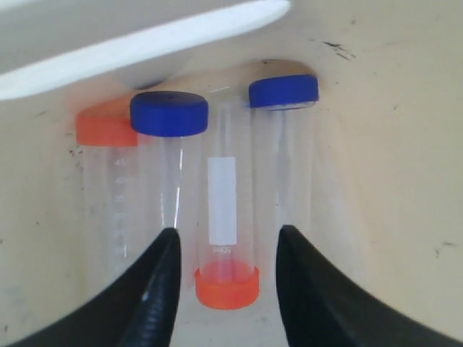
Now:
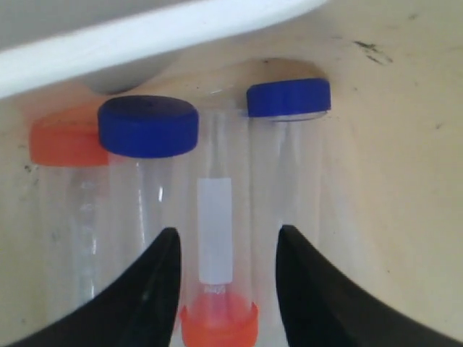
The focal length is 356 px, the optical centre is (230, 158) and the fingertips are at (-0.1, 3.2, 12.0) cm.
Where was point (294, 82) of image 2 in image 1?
[286, 77]
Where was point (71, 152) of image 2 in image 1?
[108, 135]
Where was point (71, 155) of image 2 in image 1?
[109, 137]
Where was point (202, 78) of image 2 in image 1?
[213, 77]
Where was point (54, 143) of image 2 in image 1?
[94, 128]
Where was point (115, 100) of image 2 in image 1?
[143, 94]
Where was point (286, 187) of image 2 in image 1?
[282, 167]
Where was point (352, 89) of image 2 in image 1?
[335, 83]
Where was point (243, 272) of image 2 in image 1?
[246, 240]
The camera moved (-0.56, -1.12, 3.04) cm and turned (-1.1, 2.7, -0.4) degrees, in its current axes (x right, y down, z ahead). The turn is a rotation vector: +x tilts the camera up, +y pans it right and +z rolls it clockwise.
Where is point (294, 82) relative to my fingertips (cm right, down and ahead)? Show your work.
In image 1: (286, 77)
Lens distortion: small
Corrected for the turn = (286, 77) rotated by (1.1, -2.7, 0.4) degrees = (270, 71)
Shift in x = 270 - 294 = -24 px
Pixels from centre = 270 - 230 = 40 px
Depth = (focal length * move right - pixels from centre * move ahead) / shift = (356 * (-0.56) - 40 * 3.04) / (-24) = (-199.36 - 121.6) / (-24) = -320.96 / (-24) = 13.4 cm
Right of the camera = (x - centre x) * depth / focal length = (294 - 230) * 13.4 / 356 = 2.4 cm
Down from the camera = (y - centre y) * depth / focal length = (82 - 158) * 13.4 / 356 = -2.9 cm
From the fingertips = (right, down, depth) - fingertips = (2.4, -2.9, 13.4) - (-0.1, 3.2, 12.0) = (2.5, -6.1, 1.4) cm
If I closed now, would that point be between the fingertips? no
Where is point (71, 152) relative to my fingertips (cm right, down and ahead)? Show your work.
In image 1: (108, 135)
Lens distortion: small
Corrected for the turn = (108, 135) rotated by (1.1, -2.7, 0.4) degrees = (89, 127)
Shift in y = 127 - 152 = -25 px
Pixels from centre = 127 - 158 = -31 px
Depth = (focal length * move down - pixels from centre * move ahead) / shift = (356 * (-1.12) - (-31) * 3.04) / (-25) = (-398.72 - (-94.24)) / (-25) = -304.48 / (-25) = 12.2 cm
Right of the camera = (x - centre x) * depth / focal length = (71 - 230) * 12.2 / 356 = -5.4 cm
Down from the camera = (y - centre y) * depth / focal length = (152 - 158) * 12.2 / 356 = -0.2 cm
From the fingertips = (right, down, depth) - fingertips = (-5.4, -0.2, 12.2) - (-0.1, 3.2, 12.0) = (-5.3, -3.4, 0.2) cm
If I closed now, would that point be between the fingertips? no
